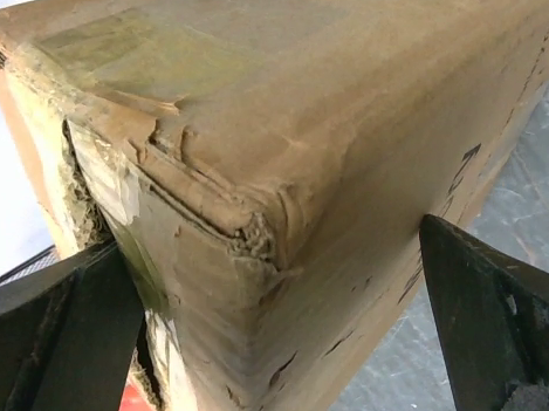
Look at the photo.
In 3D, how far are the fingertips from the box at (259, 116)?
7 cm

